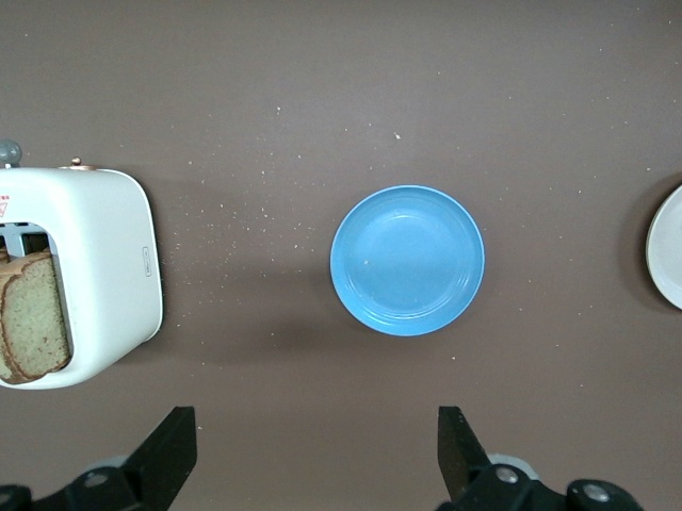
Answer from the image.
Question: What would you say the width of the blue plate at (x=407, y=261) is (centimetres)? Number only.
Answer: 20.1

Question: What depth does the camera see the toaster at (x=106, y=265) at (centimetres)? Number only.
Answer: 42.7

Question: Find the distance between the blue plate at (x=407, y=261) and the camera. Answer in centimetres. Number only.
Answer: 55.0

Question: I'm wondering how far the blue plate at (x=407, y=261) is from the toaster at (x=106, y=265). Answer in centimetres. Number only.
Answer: 35.4

